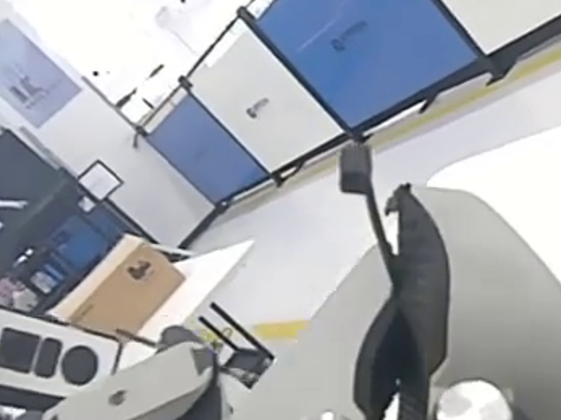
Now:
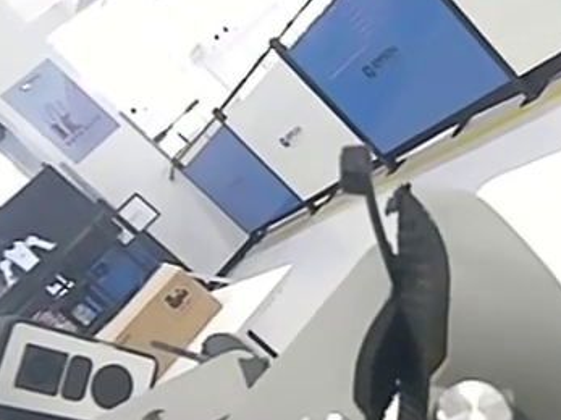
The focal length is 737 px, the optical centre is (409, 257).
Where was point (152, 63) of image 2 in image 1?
[116, 25]
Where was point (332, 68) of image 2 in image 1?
[300, 39]
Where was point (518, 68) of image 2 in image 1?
[485, 47]
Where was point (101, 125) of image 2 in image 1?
[61, 88]
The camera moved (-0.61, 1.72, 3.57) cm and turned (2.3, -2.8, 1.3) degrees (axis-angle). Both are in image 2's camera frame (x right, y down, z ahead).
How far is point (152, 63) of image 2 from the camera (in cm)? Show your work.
Match in image 1: (116, 25)
Lens distortion: too large to triangulate
Estimated depth ≈ 582.8 cm
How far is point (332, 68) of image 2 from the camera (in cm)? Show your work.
Match in image 1: (300, 39)
Lens distortion: small
With the camera's turn undone = (300, 39) rotated by (-2.3, 2.8, -1.3) degrees = (333, 74)
Shift in y = 74 − 68 = 6 px, too small to triangulate
Estimated depth ≈ 394.7 cm
